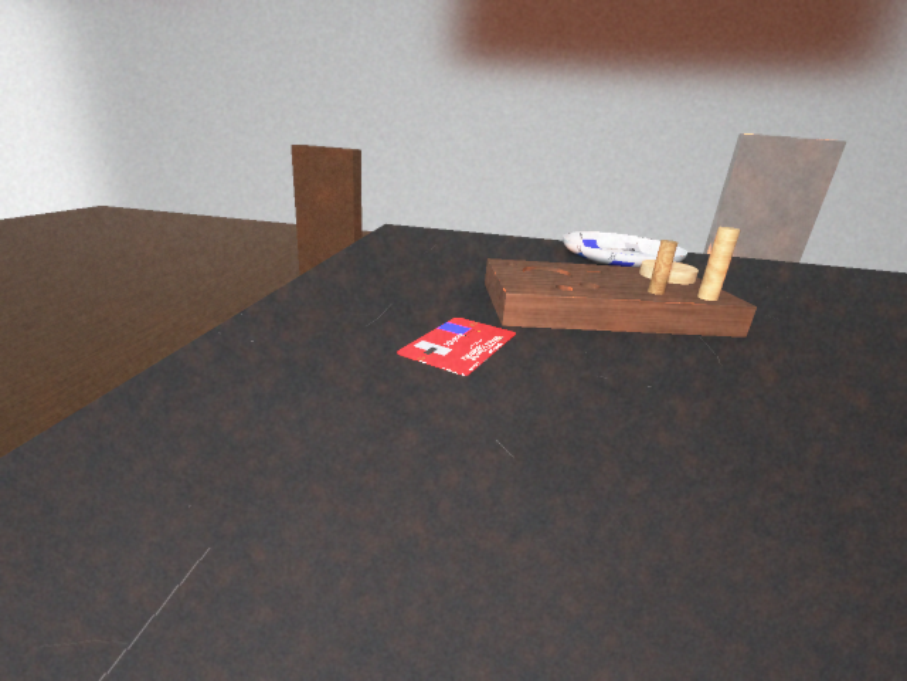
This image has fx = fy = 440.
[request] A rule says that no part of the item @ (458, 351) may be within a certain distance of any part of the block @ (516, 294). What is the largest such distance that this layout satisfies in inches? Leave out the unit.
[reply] 0.3
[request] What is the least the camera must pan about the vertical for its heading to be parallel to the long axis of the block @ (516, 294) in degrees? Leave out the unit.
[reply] 85
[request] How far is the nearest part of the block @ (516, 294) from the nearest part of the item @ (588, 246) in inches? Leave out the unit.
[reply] 3.2
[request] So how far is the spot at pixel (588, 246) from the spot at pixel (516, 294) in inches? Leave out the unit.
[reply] 15.2
